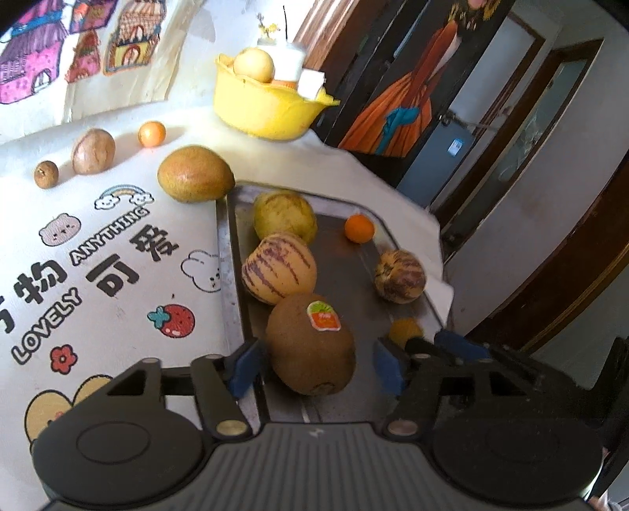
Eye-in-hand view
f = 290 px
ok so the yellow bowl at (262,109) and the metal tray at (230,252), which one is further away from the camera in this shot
The yellow bowl
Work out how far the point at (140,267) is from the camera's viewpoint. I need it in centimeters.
~18.1 centimeters
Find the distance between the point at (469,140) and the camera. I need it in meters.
~1.581 meters
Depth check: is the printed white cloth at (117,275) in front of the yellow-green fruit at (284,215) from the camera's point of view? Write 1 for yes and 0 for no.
1
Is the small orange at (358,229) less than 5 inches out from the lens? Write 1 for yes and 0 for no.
0
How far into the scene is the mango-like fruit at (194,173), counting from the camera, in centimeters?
~21.9 centimeters
